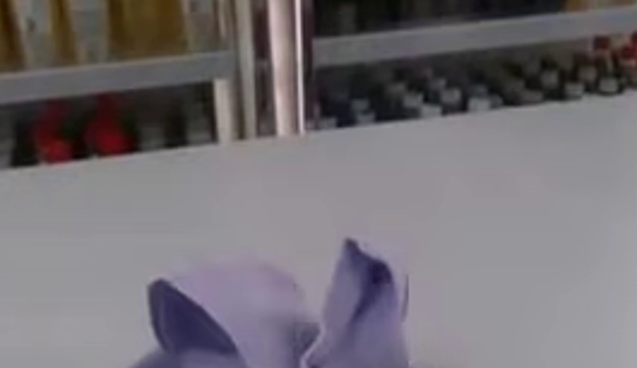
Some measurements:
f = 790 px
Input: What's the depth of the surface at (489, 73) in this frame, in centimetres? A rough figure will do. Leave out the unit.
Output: 148
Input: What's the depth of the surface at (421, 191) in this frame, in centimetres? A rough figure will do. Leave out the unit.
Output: 51
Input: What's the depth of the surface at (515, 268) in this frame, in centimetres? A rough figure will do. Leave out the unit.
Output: 43
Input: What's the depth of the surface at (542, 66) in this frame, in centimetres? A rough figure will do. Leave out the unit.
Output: 150
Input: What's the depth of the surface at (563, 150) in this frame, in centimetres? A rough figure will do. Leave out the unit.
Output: 57
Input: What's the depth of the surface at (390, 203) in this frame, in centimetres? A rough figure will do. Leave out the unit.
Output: 50
